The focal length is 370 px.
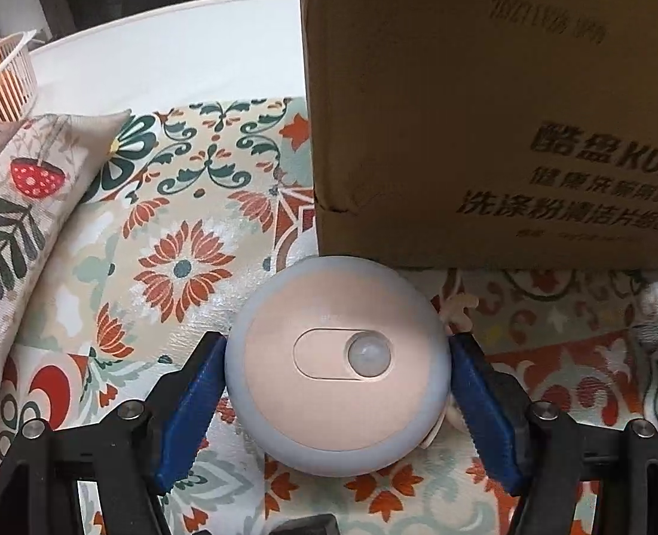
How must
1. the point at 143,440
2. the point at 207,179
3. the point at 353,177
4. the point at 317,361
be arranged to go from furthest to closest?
the point at 207,179 → the point at 353,177 → the point at 317,361 → the point at 143,440

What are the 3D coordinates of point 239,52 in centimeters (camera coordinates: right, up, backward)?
(-8.3, 19.3, -28.6)

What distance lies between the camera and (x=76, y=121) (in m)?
0.176

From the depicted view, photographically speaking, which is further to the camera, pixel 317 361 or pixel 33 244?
pixel 33 244

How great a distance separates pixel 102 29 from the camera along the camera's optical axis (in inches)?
14.83

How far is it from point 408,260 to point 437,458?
0.283 ft

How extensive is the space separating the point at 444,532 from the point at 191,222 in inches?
7.46

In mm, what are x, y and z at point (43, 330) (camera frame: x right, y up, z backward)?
(-156, -37, -154)

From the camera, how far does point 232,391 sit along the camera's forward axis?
100 mm

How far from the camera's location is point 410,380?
0.091m

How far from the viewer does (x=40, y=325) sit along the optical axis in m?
0.155

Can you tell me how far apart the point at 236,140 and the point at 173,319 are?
12.2 centimetres

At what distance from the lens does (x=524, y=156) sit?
9.8 cm

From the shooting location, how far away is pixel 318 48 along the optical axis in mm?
75

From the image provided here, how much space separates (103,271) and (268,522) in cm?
14.8

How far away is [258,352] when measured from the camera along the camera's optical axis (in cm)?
9.7

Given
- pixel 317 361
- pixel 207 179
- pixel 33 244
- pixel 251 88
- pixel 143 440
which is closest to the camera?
pixel 143 440

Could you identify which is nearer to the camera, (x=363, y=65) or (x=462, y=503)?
(x=363, y=65)

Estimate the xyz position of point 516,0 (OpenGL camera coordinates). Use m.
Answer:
(0.041, 0.057, -0.056)

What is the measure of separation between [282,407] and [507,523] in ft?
0.356

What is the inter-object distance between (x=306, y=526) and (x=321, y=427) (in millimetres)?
43

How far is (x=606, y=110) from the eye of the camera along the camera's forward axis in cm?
7.6
